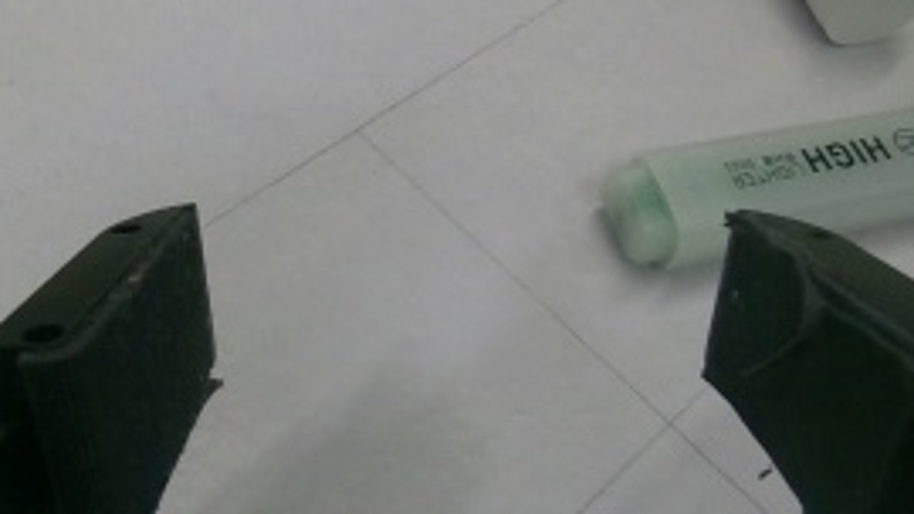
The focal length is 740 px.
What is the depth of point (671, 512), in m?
0.130
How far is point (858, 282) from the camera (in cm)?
8.4
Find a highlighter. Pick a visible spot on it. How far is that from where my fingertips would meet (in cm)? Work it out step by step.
Where the fingertips would meet: pixel (445, 293), depth ≈ 10.8 cm
Highlighter: pixel (864, 167), depth ≈ 14.9 cm
Ahead = object depth - fingertip depth = 14.9 - 10.8 = 4.1 cm
Right of the fingertips ≈ 8.8 cm
Down from the fingertips ≈ -2.8 cm
Distance = √(ahead² + right² + down²) = √(4.1² + 8.8² + (-2.8)²) = 10.1 cm
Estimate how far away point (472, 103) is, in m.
0.173
